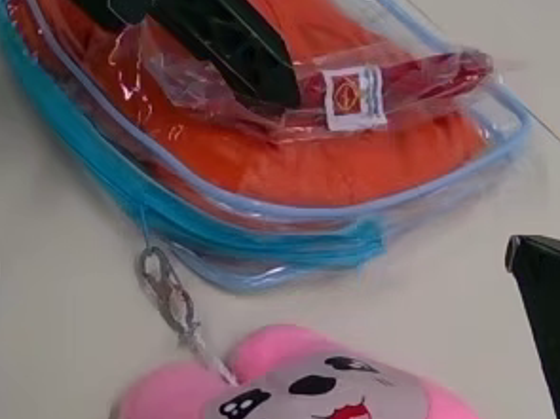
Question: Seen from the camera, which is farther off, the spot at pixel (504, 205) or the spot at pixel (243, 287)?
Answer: spot at pixel (504, 205)

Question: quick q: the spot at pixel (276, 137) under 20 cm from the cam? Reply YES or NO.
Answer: NO

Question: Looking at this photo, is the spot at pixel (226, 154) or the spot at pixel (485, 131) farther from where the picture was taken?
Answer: spot at pixel (485, 131)

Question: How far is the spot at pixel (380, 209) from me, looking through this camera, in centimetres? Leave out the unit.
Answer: 29.9

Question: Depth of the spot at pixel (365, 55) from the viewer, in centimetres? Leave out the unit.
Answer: 36.3

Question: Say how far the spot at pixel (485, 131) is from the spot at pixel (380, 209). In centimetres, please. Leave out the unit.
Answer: 11.8

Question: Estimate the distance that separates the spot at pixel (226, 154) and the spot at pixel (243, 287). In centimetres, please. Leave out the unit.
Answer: 5.2

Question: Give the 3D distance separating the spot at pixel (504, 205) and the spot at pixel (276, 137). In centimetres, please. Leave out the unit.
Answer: 12.2

